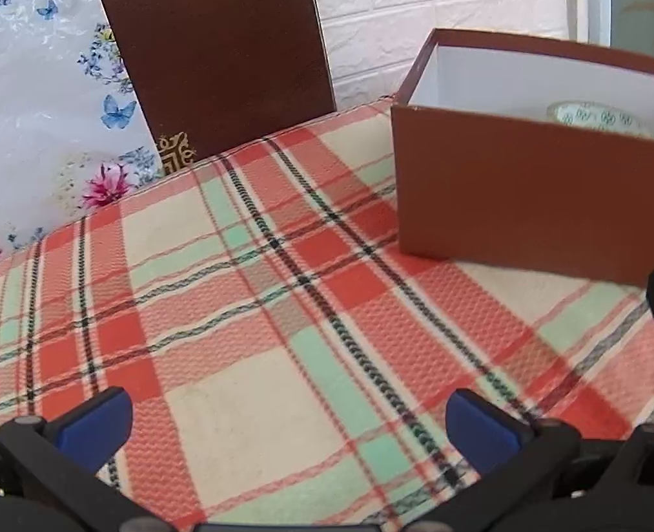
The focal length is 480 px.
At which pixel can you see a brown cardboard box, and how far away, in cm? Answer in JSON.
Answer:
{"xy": [585, 206], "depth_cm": 24.7}

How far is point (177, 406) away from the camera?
25.4cm

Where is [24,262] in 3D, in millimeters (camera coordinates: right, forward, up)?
(-281, 386, 5)

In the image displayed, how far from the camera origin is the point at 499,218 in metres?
0.28

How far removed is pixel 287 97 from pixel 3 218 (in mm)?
329

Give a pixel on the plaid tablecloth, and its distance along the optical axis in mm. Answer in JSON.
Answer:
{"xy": [275, 329], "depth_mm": 292}

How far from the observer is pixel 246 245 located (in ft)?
1.18

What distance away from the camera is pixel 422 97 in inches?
13.06

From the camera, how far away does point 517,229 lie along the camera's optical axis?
27.8cm

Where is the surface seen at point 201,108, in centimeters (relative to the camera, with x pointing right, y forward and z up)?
(-12.7, 46.6, 16.2)

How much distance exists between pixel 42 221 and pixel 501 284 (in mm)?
433

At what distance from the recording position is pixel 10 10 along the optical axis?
32.1cm

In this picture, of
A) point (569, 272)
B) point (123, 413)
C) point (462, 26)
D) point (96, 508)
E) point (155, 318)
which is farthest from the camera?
point (462, 26)

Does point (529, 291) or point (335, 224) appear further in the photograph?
point (335, 224)

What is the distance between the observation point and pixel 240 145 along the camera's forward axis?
1.657 ft

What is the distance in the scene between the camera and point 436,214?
29.3 centimetres

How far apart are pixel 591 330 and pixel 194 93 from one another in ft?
1.35

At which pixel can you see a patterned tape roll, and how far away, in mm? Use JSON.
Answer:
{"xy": [600, 117], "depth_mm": 338}

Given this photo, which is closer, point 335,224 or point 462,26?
point 335,224

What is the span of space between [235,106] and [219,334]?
11.09 inches
